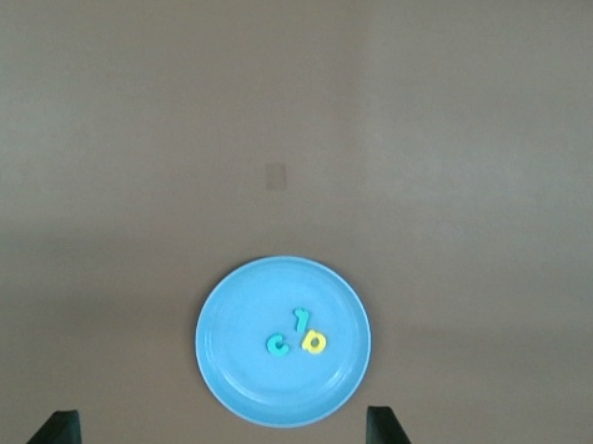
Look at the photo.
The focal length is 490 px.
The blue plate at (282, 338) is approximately 20 centimetres in width.
